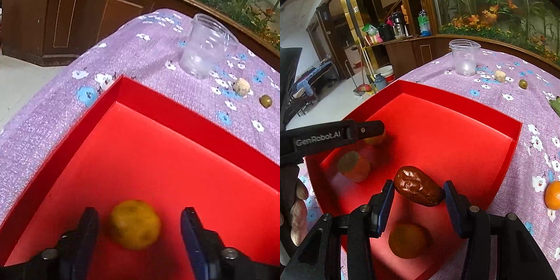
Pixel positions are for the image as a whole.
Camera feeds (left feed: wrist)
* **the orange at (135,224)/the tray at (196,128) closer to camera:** the orange
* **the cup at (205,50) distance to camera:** 28.2 cm
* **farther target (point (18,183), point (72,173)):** point (72,173)
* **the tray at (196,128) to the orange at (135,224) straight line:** 12.2 cm
